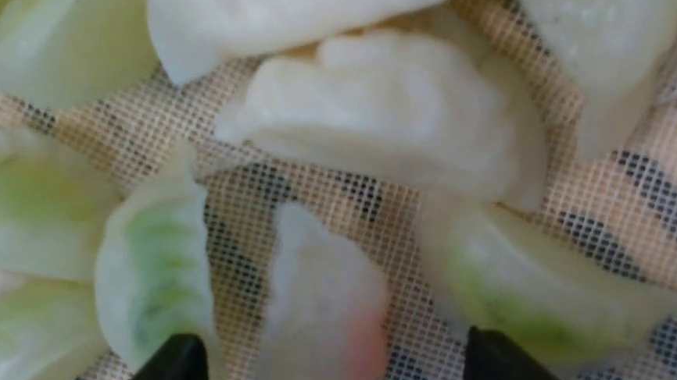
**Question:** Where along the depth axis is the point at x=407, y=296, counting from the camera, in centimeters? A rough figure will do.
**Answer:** 13

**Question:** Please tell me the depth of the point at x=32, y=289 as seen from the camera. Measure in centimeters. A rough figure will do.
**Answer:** 13

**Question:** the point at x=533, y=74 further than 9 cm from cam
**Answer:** yes

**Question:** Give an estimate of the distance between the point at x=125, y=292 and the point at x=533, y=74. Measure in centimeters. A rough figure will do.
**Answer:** 8

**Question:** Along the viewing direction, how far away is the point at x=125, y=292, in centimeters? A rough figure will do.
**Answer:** 11

